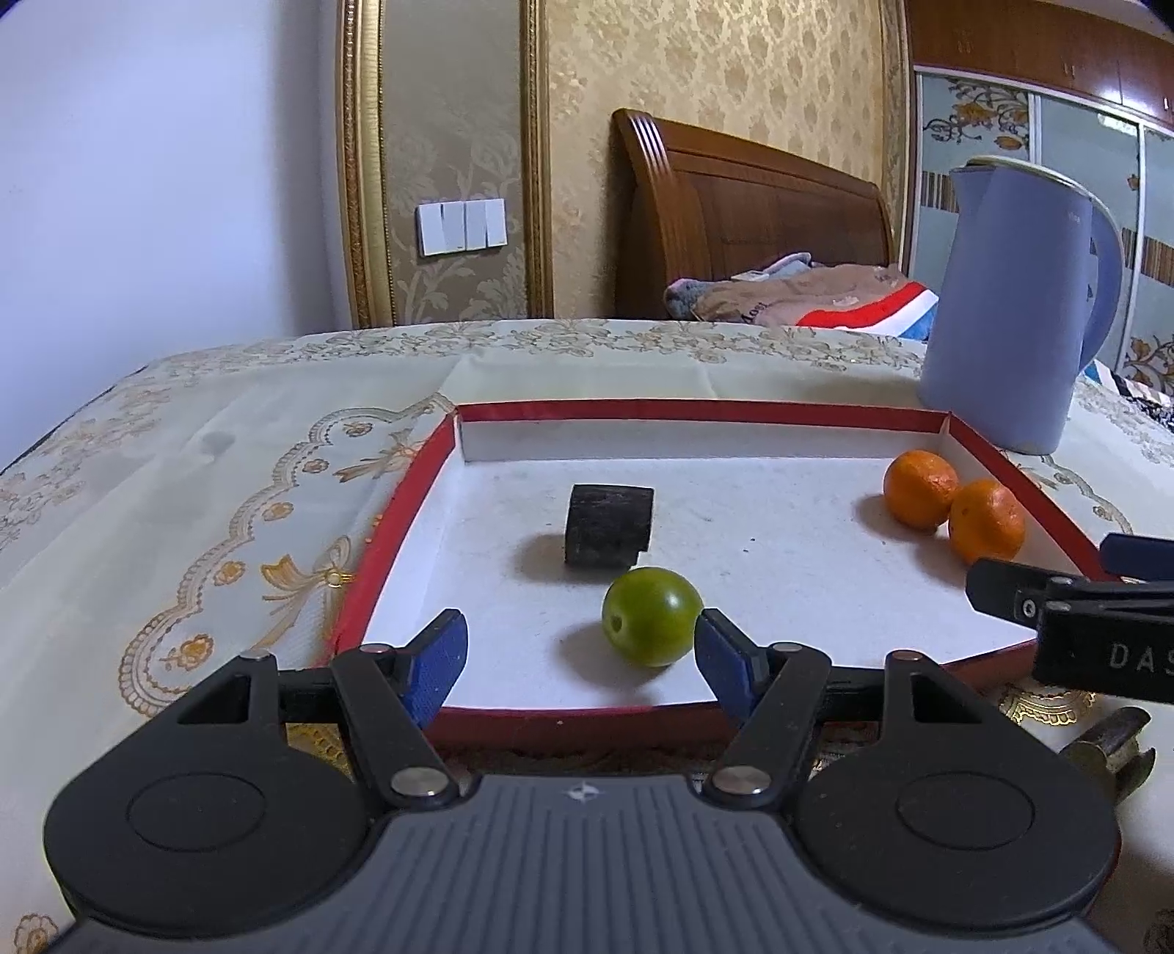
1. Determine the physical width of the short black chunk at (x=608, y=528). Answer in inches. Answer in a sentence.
The true width of the short black chunk at (x=608, y=528) is 1.3 in.
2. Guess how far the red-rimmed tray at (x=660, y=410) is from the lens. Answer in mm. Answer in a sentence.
The distance from the camera to the red-rimmed tray at (x=660, y=410) is 300 mm.
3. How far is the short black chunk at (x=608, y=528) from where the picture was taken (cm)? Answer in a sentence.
Along the camera's viewing axis, the short black chunk at (x=608, y=528) is 21.2 cm out.
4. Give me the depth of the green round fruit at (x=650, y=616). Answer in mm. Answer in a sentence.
The distance from the camera to the green round fruit at (x=650, y=616) is 171 mm.
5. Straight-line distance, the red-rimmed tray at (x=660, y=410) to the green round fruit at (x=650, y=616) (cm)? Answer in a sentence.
The 3D distance between the red-rimmed tray at (x=660, y=410) and the green round fruit at (x=650, y=616) comes to 15.5 cm.
